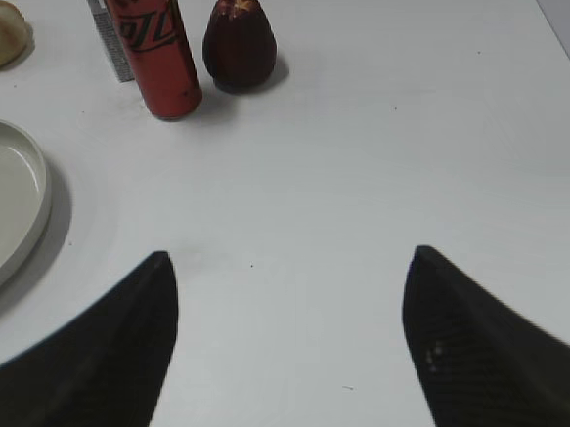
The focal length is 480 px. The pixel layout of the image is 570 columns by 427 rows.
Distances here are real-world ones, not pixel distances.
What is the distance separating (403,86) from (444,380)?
414 mm

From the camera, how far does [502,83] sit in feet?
1.517

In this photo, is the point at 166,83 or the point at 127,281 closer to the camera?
the point at 127,281

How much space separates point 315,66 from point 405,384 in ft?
1.065

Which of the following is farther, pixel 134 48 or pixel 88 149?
pixel 88 149

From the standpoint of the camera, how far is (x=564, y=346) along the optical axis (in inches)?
3.11

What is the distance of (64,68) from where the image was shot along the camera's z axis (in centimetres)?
52.8

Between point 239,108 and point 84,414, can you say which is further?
point 239,108

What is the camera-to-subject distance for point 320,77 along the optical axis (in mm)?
489

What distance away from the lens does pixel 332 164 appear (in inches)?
16.71

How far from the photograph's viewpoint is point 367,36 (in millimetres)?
519

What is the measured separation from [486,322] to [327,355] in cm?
26.0

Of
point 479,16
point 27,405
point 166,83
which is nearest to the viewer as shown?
point 27,405

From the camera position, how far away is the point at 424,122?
443 millimetres

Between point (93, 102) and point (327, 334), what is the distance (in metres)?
0.338

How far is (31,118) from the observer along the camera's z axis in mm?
488

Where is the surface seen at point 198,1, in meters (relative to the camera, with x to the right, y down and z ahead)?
(-0.105, -0.260, 0.582)

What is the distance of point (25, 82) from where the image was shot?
52.0 cm

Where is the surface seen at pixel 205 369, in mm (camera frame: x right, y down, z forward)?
(-54, 106, 335)

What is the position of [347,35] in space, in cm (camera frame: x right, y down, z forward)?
(6.9, -19.7, 52.2)

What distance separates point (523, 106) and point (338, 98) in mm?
173

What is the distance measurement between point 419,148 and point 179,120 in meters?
0.231

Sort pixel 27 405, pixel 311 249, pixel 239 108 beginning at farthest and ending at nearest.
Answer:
pixel 239 108 > pixel 311 249 > pixel 27 405
